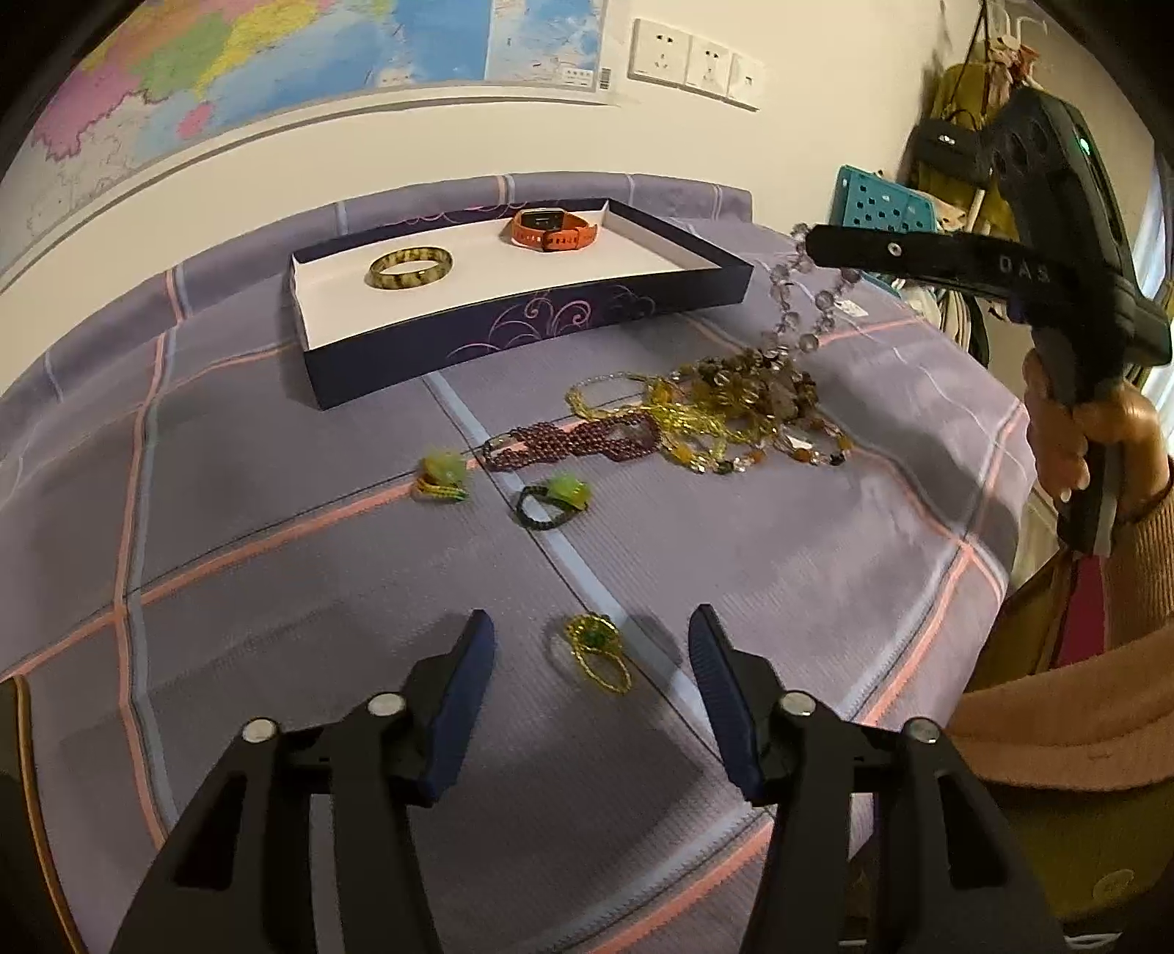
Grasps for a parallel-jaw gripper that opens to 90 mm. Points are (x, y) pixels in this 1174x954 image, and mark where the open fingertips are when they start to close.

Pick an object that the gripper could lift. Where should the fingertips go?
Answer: [[437, 561], [450, 420]]

